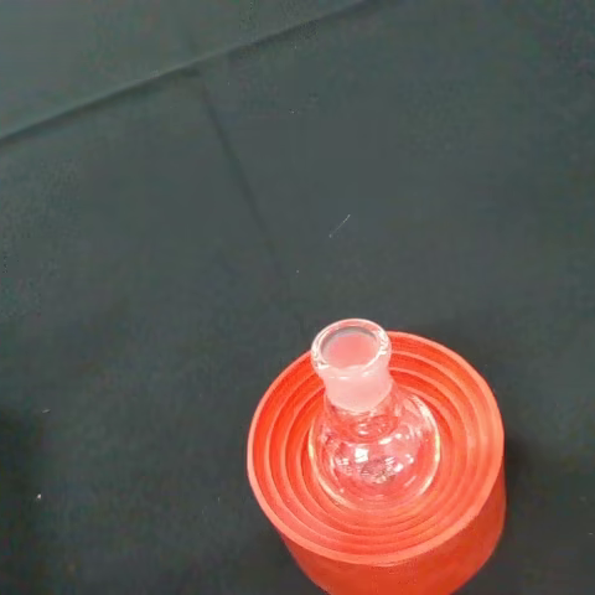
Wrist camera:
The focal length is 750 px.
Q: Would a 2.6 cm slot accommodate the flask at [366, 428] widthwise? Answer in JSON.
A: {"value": false}
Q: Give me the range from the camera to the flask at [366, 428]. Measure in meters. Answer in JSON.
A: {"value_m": 0.264}
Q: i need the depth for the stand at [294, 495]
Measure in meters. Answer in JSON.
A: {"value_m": 0.281}
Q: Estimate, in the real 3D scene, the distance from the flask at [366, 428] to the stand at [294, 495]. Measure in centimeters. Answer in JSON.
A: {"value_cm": 4.1}
